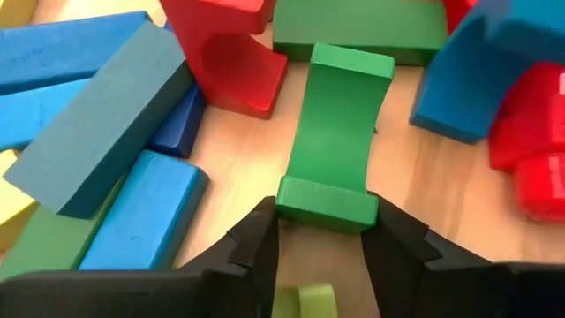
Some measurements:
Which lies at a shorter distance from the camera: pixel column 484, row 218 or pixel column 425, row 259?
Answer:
Pixel column 425, row 259
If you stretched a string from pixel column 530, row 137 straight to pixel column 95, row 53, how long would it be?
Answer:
17.2 cm
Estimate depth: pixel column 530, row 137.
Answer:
10.0 cm
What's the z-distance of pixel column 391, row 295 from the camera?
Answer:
7.4 cm
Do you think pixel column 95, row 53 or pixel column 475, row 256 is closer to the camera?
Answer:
Pixel column 475, row 256
